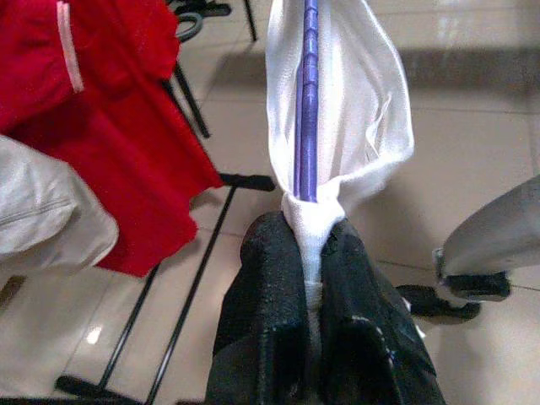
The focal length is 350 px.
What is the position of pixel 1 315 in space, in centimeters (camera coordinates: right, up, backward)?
(-83.4, -33.9, -104.7)

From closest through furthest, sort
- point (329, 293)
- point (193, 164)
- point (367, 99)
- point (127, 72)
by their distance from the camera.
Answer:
1. point (329, 293)
2. point (367, 99)
3. point (127, 72)
4. point (193, 164)

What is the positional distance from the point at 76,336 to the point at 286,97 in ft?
3.575

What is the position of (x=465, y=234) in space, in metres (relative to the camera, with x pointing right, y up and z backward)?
(0.259, -0.041, -0.457)

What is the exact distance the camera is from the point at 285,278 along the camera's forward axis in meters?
0.066

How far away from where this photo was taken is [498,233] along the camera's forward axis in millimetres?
392

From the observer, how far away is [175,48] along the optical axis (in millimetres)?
604

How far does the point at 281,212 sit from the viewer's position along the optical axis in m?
0.084

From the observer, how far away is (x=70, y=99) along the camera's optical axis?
18.80 inches

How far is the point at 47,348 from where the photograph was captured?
3.170 ft

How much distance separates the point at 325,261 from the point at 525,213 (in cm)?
37.9

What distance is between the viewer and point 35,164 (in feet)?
1.374

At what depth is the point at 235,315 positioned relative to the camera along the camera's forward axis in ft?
0.215

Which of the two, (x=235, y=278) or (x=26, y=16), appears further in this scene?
(x=26, y=16)

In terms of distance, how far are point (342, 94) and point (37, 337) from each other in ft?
3.908

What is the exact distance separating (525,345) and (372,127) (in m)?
0.853

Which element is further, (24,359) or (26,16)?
(24,359)

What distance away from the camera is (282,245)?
73 mm

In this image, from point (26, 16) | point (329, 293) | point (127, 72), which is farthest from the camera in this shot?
point (127, 72)

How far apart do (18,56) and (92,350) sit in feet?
2.650

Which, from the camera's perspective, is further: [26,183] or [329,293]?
[26,183]

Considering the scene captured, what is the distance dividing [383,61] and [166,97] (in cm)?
61.2

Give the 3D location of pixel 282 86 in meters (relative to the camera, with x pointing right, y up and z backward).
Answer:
(0.004, 0.045, -0.130)
